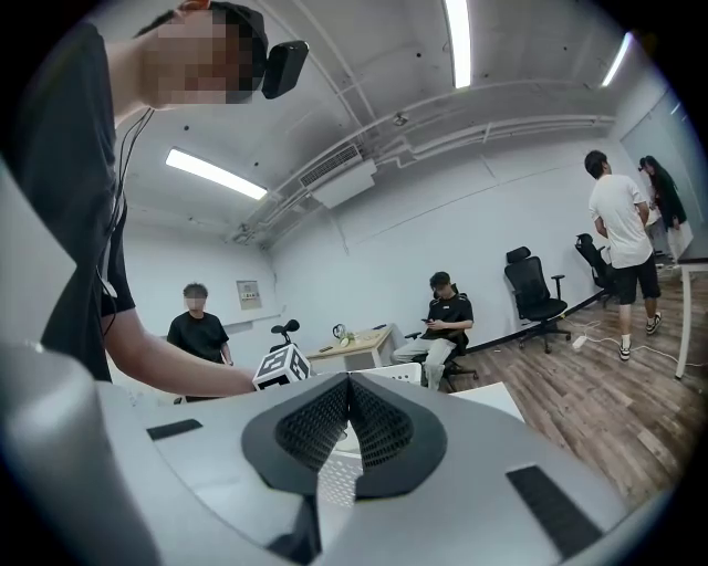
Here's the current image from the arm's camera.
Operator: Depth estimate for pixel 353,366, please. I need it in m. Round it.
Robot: 2.8 metres
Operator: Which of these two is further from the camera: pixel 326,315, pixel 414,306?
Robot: Pixel 326,315
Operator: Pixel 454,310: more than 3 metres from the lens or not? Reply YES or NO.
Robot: NO
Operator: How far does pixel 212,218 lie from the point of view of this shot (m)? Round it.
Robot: 2.3 metres
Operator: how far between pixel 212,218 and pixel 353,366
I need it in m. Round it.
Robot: 3.5 metres
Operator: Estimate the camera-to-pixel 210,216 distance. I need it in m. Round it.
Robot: 2.2 metres
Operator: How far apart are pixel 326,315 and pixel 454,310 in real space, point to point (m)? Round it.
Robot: 2.1 metres
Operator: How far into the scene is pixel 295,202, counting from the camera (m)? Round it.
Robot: 2.6 metres
